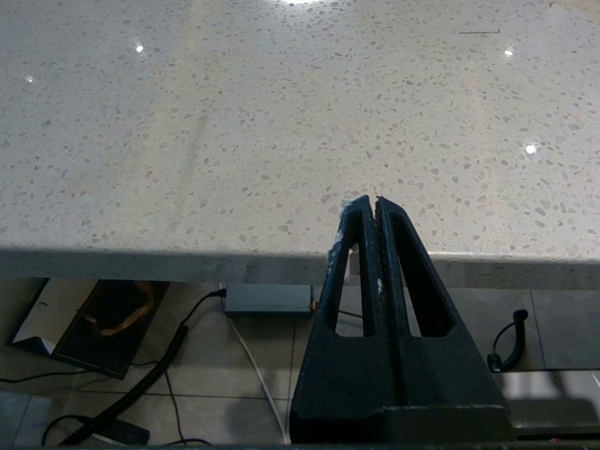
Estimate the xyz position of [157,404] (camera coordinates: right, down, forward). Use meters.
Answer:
(-0.325, 0.413, 0.963)

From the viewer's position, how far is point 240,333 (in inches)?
40.54

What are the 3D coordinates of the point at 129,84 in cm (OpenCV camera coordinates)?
(-9.7, -8.1, 24.4)

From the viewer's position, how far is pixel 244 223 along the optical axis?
0.194 m

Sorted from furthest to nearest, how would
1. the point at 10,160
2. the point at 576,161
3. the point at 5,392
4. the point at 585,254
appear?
1. the point at 5,392
2. the point at 10,160
3. the point at 576,161
4. the point at 585,254

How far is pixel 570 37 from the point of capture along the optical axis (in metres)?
0.235

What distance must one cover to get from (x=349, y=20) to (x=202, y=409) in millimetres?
917

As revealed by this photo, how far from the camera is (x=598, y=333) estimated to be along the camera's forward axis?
95.4 centimetres

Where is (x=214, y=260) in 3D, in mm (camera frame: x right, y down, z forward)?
(-39, 17, 193)

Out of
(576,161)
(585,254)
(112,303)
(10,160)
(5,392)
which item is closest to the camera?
(585,254)

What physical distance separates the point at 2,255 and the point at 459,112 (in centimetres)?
24.0

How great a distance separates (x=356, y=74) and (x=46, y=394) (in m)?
1.090

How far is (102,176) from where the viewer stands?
0.704 feet

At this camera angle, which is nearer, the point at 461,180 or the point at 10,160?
the point at 461,180

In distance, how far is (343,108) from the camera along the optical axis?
222mm

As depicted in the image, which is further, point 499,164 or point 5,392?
point 5,392

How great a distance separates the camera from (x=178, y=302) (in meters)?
1.084

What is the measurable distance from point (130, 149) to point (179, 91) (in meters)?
0.044

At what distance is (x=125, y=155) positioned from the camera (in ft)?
0.719

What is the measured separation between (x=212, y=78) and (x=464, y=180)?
151 millimetres

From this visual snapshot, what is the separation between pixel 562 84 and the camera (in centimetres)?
21.8

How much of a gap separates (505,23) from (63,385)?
1131 mm

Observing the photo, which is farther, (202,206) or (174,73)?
(174,73)
